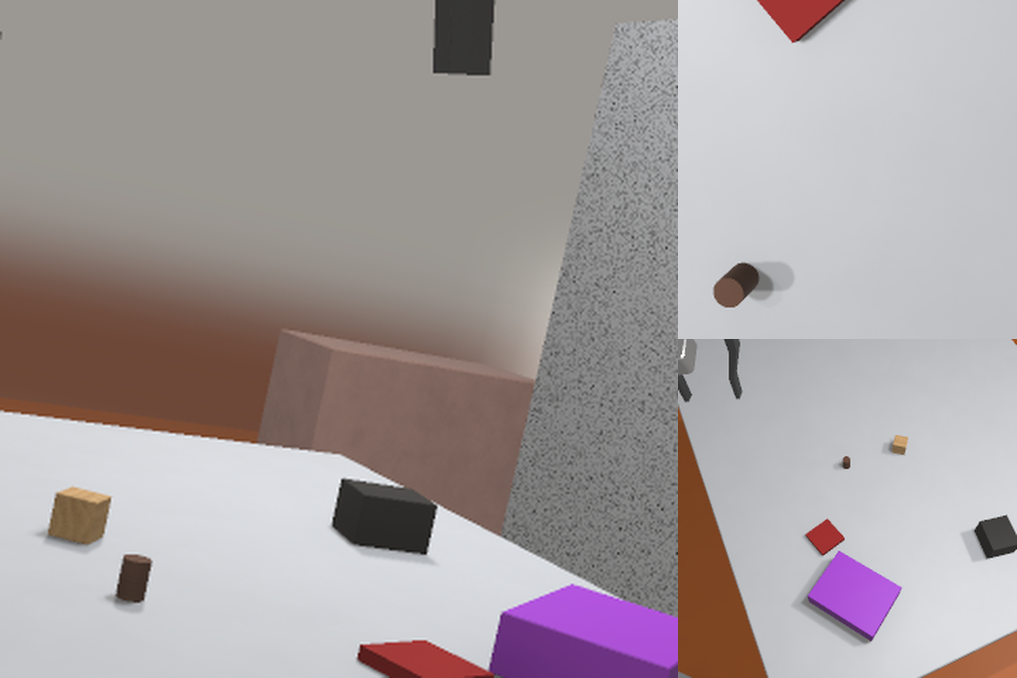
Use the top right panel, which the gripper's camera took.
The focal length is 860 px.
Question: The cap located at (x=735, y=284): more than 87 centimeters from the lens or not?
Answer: No.

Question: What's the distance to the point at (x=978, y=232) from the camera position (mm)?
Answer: 429

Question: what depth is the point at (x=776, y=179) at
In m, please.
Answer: 0.449

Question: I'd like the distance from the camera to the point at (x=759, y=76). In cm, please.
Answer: 43.8

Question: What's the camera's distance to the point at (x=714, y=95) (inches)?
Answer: 17.6

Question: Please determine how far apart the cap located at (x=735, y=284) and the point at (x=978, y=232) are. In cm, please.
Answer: 12.4

